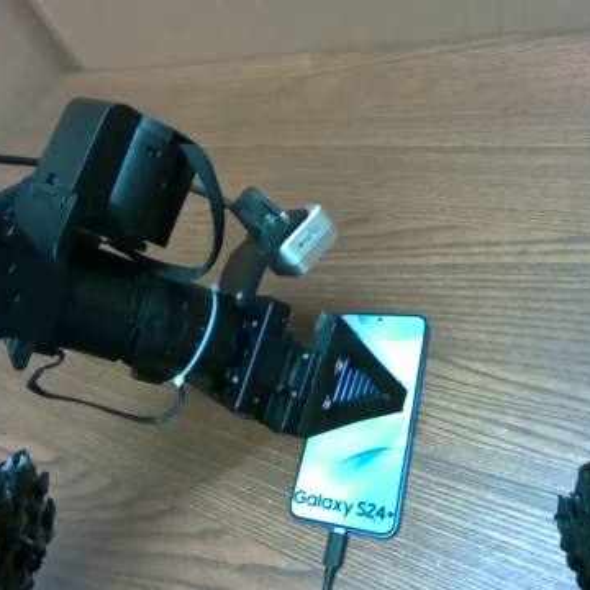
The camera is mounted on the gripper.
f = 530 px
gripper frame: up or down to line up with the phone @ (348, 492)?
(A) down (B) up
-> (A) down
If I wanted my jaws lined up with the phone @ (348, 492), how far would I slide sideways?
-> 2.0 centimetres right
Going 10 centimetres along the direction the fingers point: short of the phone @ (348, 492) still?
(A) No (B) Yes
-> (B) Yes
